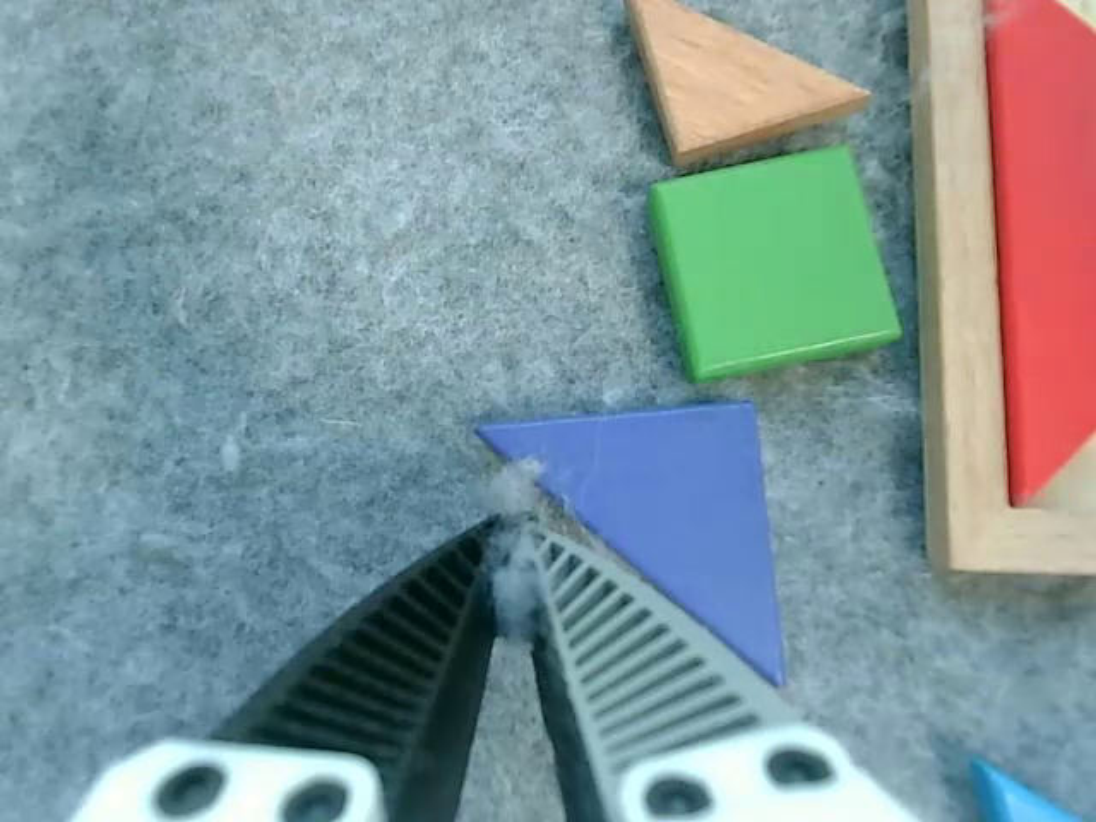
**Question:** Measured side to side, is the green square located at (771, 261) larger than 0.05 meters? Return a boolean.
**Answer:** false

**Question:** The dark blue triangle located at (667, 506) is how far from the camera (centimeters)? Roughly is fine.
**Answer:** 13 centimeters

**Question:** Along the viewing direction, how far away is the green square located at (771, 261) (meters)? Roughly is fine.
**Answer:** 0.13 meters

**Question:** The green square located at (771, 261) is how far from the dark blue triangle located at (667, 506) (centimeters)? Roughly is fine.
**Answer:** 4 centimeters

